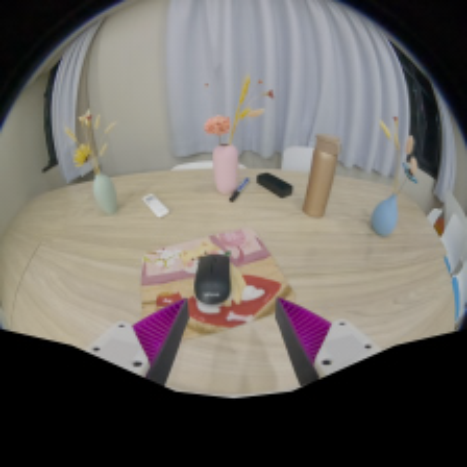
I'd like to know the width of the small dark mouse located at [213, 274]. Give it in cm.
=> 5.7
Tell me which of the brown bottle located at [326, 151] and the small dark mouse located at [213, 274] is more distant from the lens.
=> brown bottle
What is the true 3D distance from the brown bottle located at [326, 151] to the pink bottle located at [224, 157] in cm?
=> 26.1
